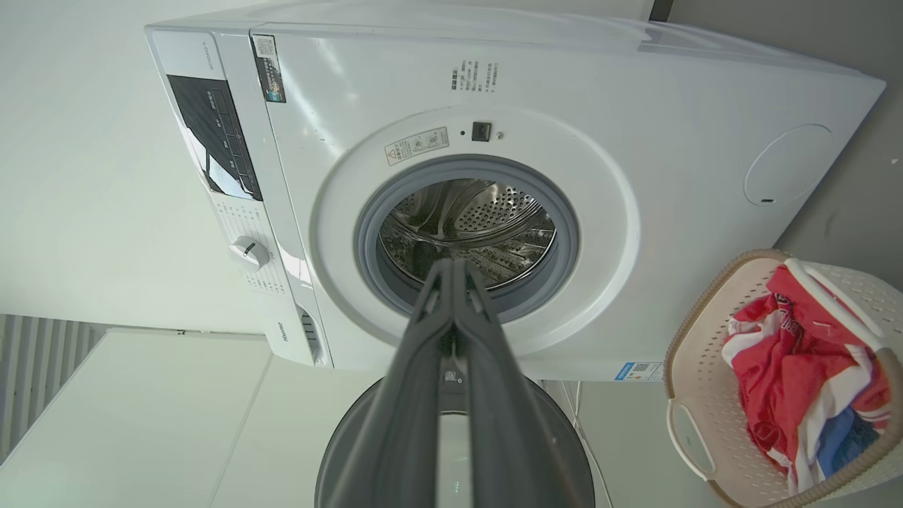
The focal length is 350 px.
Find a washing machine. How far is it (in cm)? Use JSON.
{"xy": [581, 150], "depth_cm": 43.0}
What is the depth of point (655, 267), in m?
0.525
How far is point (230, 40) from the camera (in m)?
0.348
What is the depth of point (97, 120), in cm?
91.3
